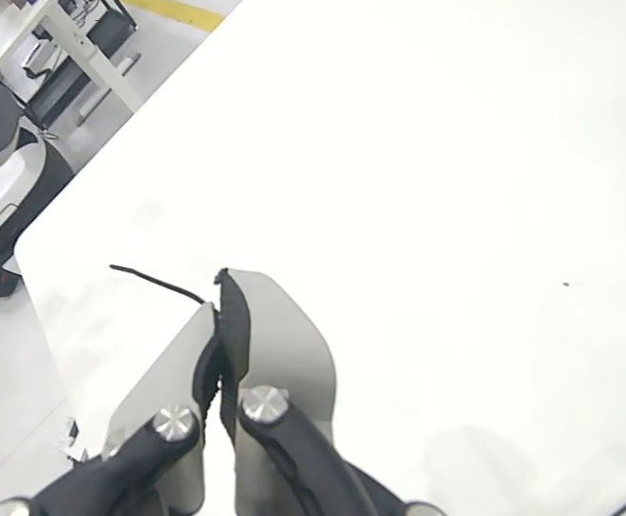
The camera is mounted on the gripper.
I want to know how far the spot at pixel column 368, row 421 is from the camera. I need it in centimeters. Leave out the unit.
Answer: 29.5
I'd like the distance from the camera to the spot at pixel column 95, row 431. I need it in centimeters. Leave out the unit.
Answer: 36.1
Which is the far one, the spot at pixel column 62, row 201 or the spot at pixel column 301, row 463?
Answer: spot at pixel column 62, row 201
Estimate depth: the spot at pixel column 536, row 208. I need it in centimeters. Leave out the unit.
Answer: 33.2
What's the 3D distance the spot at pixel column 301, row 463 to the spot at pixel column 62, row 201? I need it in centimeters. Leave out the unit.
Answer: 63.2
